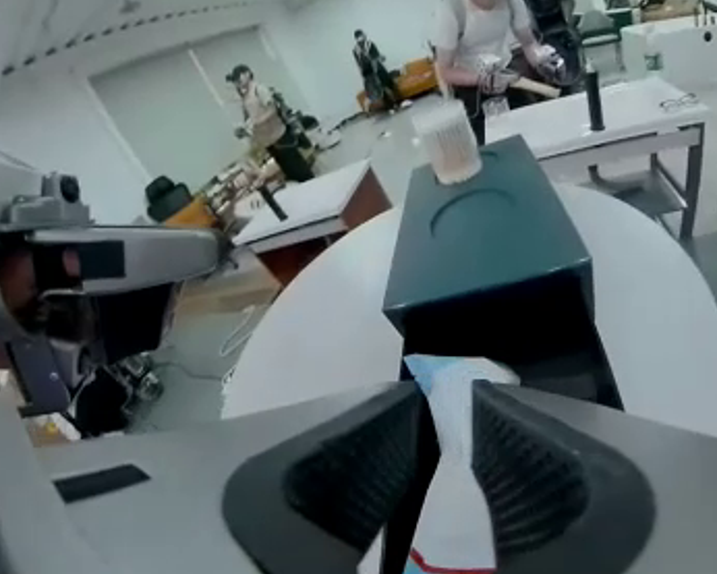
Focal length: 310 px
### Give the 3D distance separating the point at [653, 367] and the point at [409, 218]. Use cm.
25.0 centimeters.

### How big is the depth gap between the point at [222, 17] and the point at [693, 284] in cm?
367.5 centimeters.

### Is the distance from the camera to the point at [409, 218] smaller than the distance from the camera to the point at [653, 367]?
No.

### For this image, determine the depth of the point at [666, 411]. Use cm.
13.7 centimeters.

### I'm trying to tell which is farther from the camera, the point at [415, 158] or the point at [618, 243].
The point at [415, 158].

